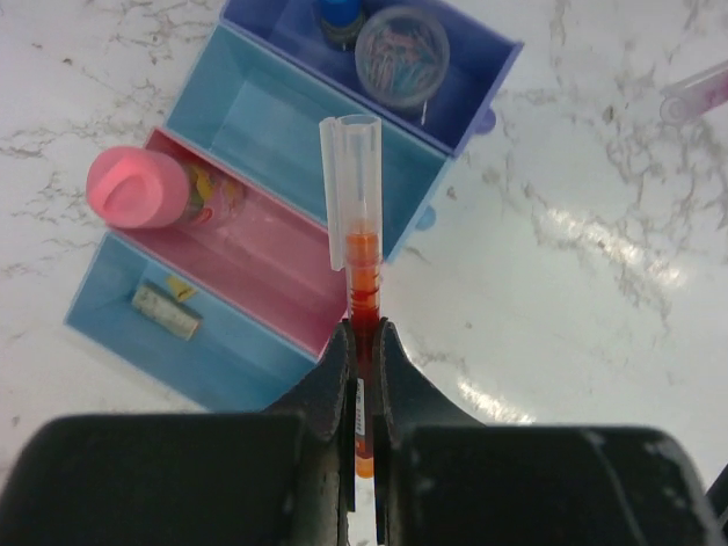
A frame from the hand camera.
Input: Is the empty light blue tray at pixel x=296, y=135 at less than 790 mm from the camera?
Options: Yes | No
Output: Yes
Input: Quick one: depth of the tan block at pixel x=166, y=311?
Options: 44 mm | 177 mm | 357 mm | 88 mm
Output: 357 mm
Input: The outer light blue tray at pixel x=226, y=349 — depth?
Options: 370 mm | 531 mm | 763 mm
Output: 370 mm
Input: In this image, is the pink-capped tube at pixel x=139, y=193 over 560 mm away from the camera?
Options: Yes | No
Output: No
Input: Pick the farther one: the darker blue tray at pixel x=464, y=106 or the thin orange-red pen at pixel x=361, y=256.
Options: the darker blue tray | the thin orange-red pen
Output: the darker blue tray
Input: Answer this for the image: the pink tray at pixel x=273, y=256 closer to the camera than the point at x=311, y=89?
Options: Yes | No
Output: No
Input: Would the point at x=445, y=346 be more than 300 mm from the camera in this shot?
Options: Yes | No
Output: Yes
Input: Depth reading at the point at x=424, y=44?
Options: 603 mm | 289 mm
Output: 289 mm
